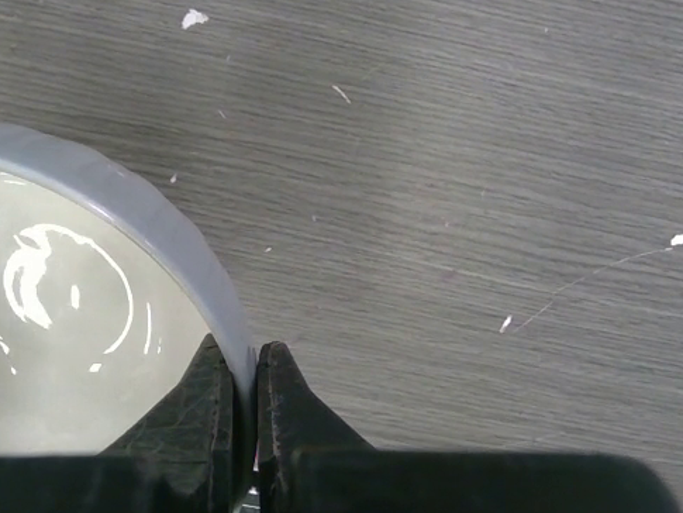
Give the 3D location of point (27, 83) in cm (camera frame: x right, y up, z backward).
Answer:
(-12.6, 6.9, -23.2)

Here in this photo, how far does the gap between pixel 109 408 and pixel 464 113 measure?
0.590 ft

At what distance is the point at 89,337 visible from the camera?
15.4cm

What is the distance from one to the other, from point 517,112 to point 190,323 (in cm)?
17.2

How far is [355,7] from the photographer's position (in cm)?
24.3

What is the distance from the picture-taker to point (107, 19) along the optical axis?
0.231 metres

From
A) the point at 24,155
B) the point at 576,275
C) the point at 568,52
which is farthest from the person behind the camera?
the point at 576,275

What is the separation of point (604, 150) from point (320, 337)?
0.466ft

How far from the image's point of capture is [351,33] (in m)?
0.245

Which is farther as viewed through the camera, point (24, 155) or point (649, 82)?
point (649, 82)

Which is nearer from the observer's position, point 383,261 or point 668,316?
point 383,261

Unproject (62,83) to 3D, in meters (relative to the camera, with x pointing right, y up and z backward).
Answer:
(-0.112, 0.069, -0.234)

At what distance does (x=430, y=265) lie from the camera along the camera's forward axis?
0.889ft

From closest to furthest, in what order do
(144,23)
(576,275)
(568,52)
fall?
(144,23), (568,52), (576,275)

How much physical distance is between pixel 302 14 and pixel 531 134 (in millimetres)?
105

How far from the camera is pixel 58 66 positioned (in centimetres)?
23.2

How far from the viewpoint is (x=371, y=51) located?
24.7cm

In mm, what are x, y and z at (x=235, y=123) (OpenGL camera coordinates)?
(-43, 54, -246)

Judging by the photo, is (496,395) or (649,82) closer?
(649,82)

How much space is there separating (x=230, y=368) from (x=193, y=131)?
0.512 feet

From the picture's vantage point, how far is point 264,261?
261 millimetres

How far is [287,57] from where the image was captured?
0.243 m

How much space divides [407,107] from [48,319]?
16.5cm
